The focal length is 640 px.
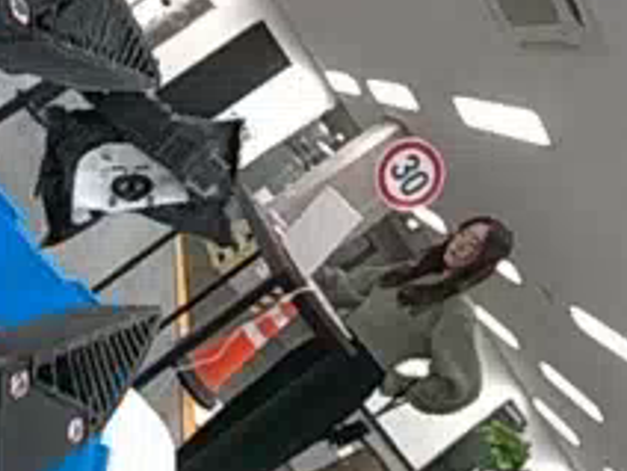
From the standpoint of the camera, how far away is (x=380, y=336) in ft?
7.869

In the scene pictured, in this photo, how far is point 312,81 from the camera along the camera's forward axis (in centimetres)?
751.2

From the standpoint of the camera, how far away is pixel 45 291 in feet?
1.925

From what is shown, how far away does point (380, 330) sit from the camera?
2403 millimetres

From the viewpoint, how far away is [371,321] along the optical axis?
7.934ft

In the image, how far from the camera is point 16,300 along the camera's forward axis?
0.581m
